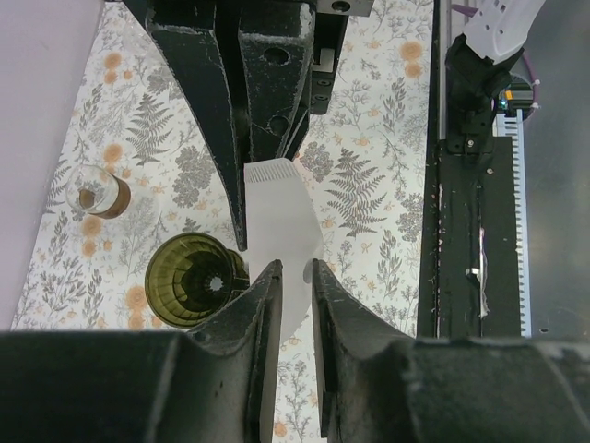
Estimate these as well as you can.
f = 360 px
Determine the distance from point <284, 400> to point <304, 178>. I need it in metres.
0.355 m
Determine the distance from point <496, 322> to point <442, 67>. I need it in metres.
0.428 m
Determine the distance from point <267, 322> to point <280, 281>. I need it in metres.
0.045 m
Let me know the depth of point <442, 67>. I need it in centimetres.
62.3 cm
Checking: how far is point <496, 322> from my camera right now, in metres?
0.519 m
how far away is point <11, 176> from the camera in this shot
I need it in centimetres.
64.1 cm
